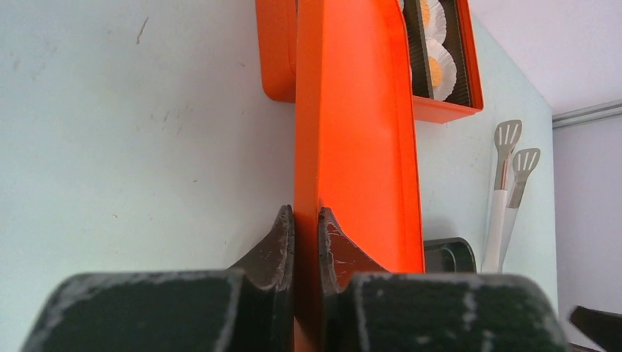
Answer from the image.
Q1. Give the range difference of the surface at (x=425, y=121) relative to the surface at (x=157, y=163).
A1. 22 centimetres

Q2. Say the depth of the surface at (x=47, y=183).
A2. 20 centimetres

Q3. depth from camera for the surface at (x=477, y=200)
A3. 51 centimetres

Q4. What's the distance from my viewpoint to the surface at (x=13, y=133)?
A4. 19 centimetres

